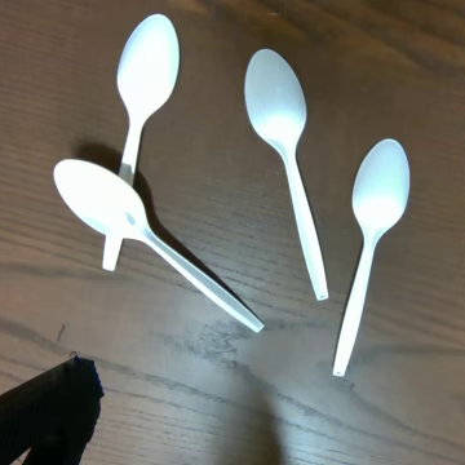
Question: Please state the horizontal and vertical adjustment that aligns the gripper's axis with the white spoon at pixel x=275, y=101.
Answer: 0.009 m left / 0.030 m up

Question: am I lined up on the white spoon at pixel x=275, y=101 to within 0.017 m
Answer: No

